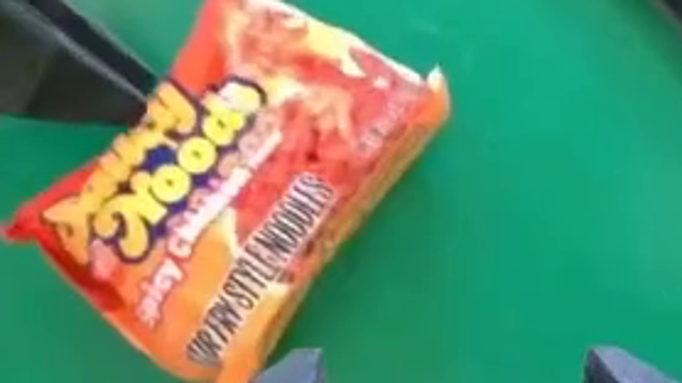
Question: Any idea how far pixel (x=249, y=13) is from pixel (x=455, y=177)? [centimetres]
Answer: Around 9.7 centimetres

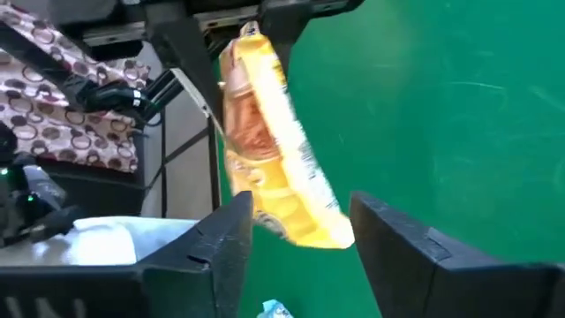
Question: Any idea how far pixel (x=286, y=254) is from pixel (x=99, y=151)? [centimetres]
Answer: Around 252.8 centimetres

